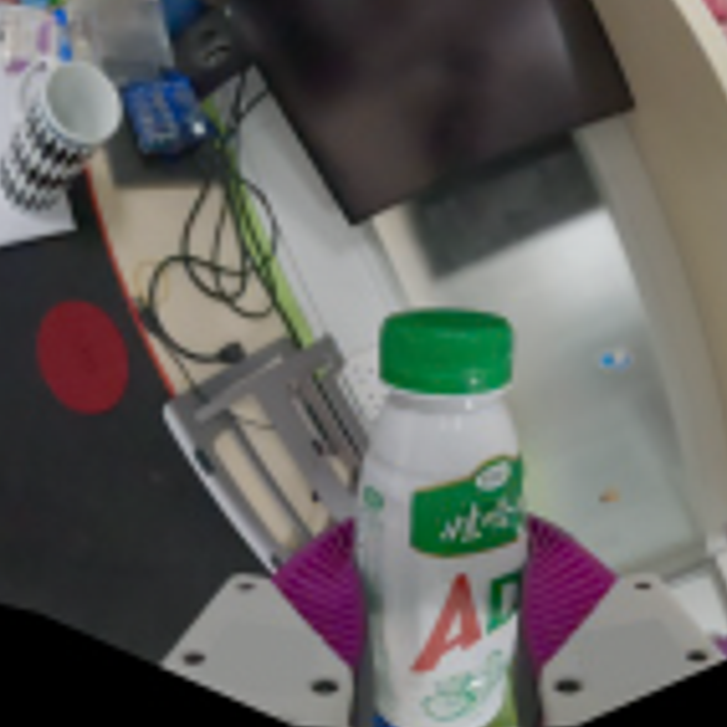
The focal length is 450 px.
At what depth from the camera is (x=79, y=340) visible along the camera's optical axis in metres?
0.293

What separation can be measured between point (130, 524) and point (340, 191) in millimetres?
357

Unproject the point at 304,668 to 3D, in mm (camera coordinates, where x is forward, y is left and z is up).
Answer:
(71, 14, -58)

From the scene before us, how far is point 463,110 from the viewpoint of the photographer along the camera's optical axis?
354mm

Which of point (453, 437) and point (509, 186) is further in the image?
point (509, 186)

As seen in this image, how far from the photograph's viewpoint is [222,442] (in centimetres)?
39.8

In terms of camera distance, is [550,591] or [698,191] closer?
[550,591]

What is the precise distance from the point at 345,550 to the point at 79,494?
0.774 ft

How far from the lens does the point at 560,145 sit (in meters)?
0.411

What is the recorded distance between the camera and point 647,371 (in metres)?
0.459

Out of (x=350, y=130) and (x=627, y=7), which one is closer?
(x=627, y=7)

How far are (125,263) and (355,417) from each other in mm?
289

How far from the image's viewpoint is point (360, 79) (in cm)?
35.6

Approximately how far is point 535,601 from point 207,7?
643 mm

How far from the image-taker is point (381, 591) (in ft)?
0.355

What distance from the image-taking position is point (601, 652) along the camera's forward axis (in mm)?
63

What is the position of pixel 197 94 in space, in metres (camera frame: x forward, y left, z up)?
(0.449, 0.221, 0.320)
